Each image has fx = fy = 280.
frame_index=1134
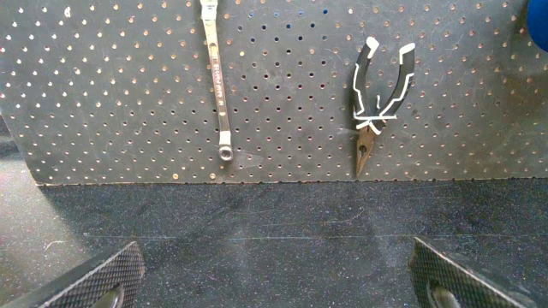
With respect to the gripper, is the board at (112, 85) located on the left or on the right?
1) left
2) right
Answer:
1) left
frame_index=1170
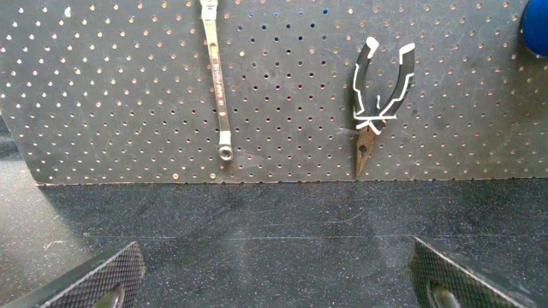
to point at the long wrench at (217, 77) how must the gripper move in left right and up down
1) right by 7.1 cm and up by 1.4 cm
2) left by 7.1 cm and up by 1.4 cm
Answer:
2) left by 7.1 cm and up by 1.4 cm
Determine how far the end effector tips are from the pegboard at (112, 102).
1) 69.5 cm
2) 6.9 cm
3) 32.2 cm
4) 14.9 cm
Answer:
3) 32.2 cm
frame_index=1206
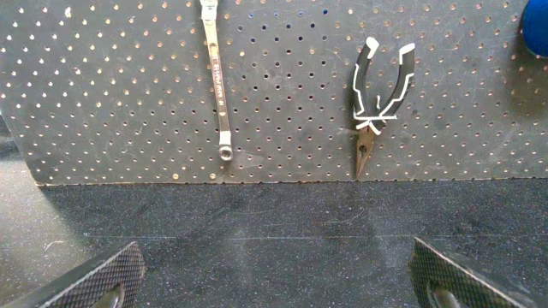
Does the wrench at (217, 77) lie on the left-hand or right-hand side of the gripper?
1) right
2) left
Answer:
2) left
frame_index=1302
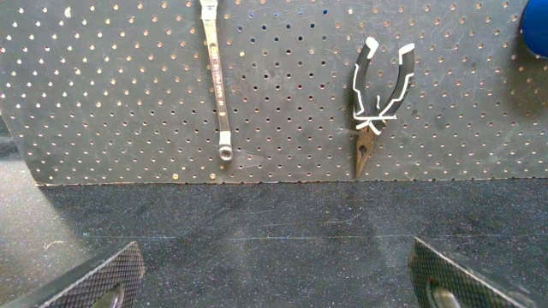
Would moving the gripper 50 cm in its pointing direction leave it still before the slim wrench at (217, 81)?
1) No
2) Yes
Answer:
1) No
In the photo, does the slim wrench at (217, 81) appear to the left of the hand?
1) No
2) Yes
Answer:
2) Yes
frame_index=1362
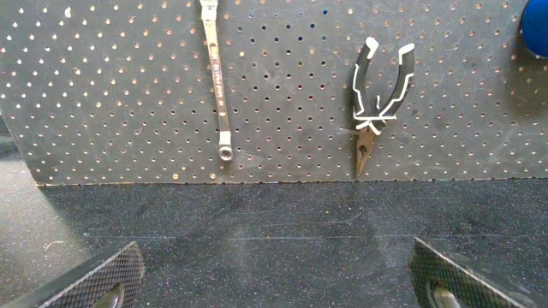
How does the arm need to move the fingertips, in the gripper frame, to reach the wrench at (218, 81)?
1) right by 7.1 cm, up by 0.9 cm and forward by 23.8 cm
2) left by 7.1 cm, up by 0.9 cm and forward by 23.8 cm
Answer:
2) left by 7.1 cm, up by 0.9 cm and forward by 23.8 cm
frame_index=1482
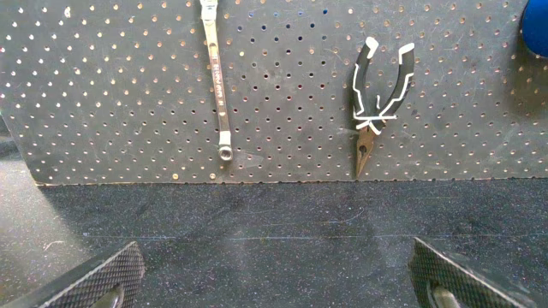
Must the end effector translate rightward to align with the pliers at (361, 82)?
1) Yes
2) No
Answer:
1) Yes
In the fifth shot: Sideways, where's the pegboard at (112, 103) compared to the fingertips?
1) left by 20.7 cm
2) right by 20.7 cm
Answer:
1) left by 20.7 cm
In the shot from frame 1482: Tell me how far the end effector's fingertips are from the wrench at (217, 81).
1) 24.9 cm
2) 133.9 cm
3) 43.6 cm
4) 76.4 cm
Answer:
1) 24.9 cm
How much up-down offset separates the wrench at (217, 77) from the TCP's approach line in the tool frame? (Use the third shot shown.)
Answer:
up by 1.4 cm
